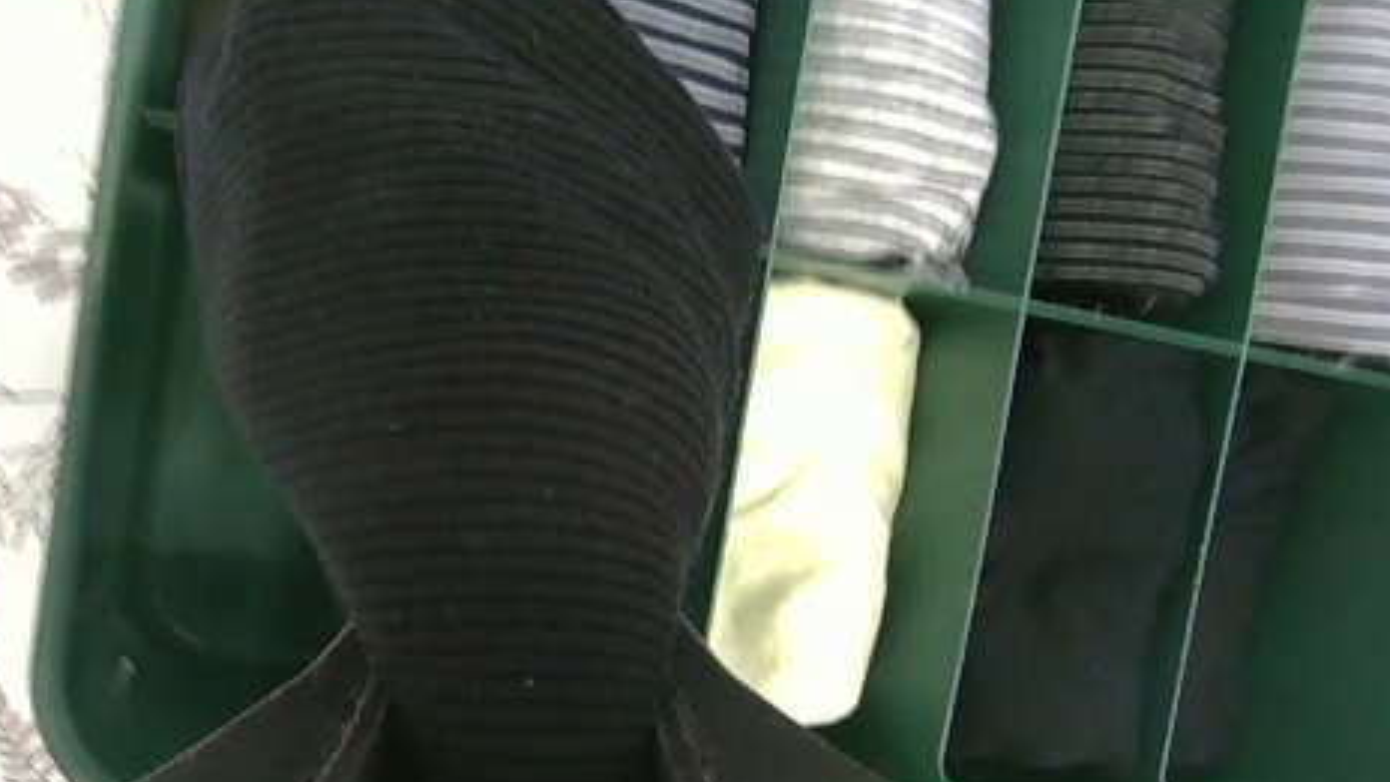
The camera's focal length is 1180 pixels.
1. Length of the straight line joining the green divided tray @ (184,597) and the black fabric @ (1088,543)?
In the real scene, the green divided tray @ (184,597) and the black fabric @ (1088,543) are separated by 20.0 cm, point to point.
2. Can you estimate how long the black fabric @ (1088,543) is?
The longest measurement of the black fabric @ (1088,543) is around 9.7 cm.
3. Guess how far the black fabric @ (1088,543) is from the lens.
The black fabric @ (1088,543) lies at roughly 25.8 cm from the camera.
